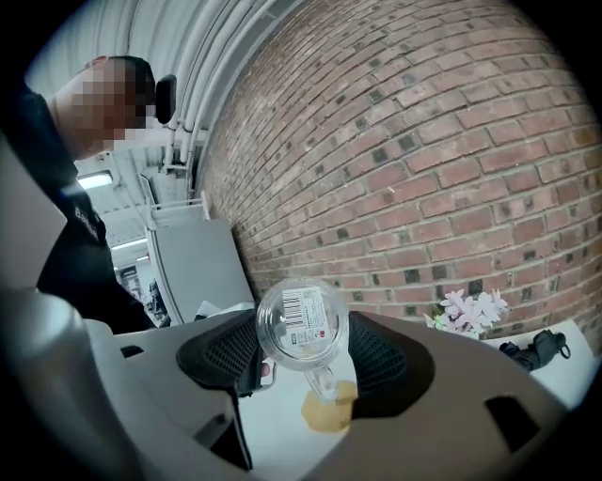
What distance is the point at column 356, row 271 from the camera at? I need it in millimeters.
459 mm.
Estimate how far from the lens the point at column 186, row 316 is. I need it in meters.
0.631 m.
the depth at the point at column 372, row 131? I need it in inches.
12.6 in.
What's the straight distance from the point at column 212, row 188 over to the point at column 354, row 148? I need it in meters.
1.488 m.
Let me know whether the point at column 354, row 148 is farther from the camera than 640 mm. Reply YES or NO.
NO.
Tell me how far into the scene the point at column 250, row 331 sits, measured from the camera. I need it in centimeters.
8.1 cm.
